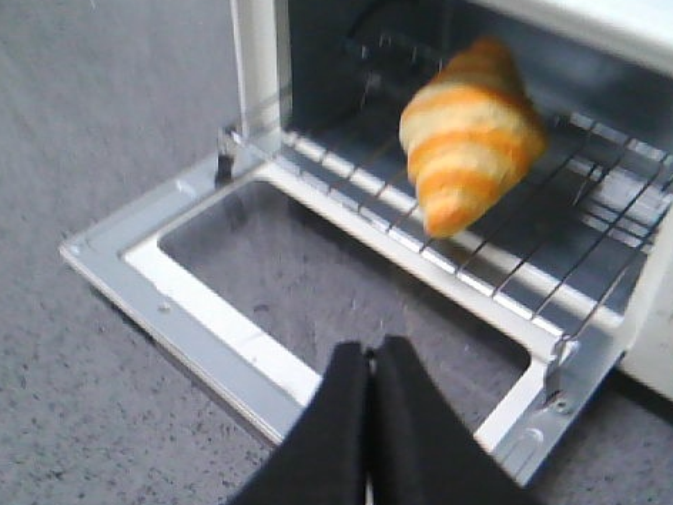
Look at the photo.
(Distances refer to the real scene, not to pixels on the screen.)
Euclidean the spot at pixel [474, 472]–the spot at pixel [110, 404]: 34.2cm
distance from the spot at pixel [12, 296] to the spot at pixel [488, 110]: 30.0cm
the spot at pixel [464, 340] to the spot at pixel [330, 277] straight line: 9.3cm
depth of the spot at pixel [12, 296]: 43.4cm
